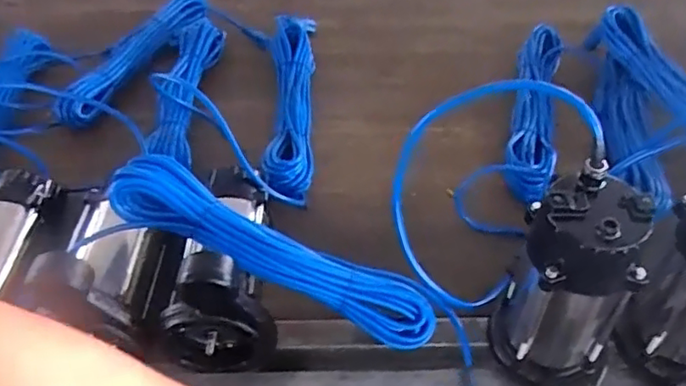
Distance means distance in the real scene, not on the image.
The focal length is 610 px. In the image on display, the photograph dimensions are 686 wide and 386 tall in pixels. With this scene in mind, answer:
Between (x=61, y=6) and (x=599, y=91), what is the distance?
97.9cm

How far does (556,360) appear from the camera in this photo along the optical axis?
0.60 metres

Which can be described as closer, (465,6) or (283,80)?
(283,80)

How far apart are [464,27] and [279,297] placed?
1.877 ft

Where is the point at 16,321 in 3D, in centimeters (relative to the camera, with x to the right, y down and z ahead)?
(-19.2, 7.5, 36.0)

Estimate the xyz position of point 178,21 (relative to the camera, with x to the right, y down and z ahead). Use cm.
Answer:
(-27.7, -28.9, 103.0)

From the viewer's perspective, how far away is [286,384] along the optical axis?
63.7cm

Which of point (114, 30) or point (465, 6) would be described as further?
point (114, 30)

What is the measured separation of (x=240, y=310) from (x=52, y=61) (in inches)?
25.75

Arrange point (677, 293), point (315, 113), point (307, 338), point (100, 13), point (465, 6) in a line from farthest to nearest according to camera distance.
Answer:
point (100, 13) > point (465, 6) > point (315, 113) > point (307, 338) > point (677, 293)

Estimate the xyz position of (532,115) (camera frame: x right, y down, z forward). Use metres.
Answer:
(0.261, -0.106, 0.830)

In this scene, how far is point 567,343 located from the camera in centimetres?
58.6

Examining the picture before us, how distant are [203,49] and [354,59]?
0.24 meters

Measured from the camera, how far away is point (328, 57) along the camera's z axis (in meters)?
1.04

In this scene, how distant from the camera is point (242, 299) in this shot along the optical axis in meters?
0.58

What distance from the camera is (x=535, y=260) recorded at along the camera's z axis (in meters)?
0.53

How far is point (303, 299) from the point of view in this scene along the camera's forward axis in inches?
28.97

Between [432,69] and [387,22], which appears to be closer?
[432,69]

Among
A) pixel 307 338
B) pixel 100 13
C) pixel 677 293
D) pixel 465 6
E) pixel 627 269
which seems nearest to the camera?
pixel 627 269

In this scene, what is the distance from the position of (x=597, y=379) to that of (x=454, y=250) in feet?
0.80

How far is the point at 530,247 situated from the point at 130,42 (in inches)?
29.69

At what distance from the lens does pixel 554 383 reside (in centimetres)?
60.2

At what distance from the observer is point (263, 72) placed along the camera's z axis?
1.06 m
